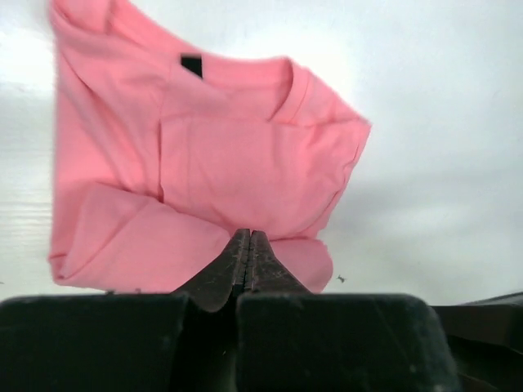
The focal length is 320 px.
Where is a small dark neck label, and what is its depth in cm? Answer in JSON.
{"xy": [191, 61], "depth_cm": 24.2}
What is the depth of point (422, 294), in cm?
42.5
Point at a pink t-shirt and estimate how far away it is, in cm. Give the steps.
Position in the image: (175, 159)
Endpoints: (57, 145), (363, 146)
Apparent span = √((363 − 57)² + (146 − 145)²) = 306 px
True span ≈ 25.3 cm
Depth = focal length × true span ÷ apparent span = 320 × 25.3 ÷ 306 = 26.5 cm
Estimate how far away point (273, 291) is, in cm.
7.8
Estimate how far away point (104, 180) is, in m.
0.246
